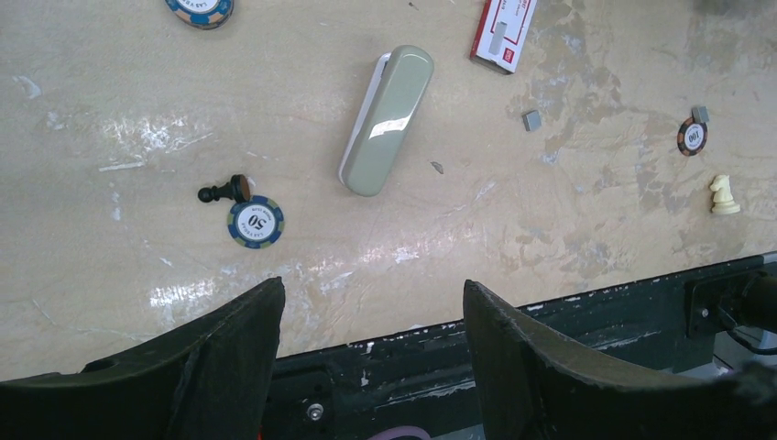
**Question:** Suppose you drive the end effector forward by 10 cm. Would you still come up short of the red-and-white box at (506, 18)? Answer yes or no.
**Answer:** Yes.

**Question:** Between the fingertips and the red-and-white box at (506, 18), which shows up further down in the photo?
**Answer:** The fingertips.

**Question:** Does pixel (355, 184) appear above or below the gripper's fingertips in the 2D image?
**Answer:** Above.

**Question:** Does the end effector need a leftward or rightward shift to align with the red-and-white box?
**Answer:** Right.

